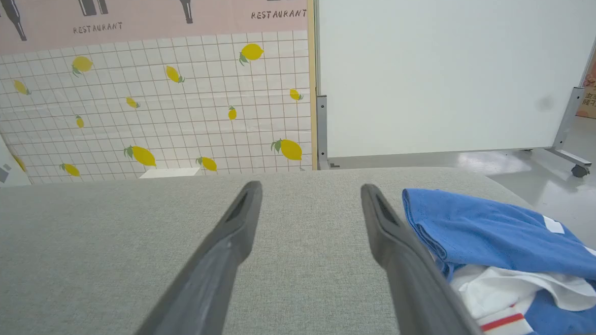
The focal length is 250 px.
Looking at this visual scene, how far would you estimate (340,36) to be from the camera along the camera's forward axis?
3.081 feet

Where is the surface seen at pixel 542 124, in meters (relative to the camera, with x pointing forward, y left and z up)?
(1.115, -1.148, 0.204)

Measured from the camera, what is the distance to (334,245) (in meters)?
0.291

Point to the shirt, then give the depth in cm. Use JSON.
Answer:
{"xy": [485, 233], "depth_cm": 24.3}

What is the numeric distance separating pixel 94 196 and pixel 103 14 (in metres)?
0.690

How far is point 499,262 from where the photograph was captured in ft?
0.715

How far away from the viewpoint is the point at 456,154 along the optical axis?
4.039 feet

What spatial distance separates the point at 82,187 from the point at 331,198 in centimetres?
46.8

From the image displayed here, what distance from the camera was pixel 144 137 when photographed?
3.174ft

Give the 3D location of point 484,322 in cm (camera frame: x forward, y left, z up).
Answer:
(18.7, -14.6, -12.1)

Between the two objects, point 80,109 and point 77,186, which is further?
point 80,109

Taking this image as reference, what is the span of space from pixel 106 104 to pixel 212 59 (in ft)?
1.443

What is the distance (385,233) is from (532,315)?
21.7 cm

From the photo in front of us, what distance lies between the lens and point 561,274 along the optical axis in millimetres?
207

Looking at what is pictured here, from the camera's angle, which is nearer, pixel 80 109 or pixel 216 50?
pixel 216 50

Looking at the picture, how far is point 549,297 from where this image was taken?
197mm

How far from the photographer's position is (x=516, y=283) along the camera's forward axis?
7.89 inches

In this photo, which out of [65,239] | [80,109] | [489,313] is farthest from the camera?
[80,109]
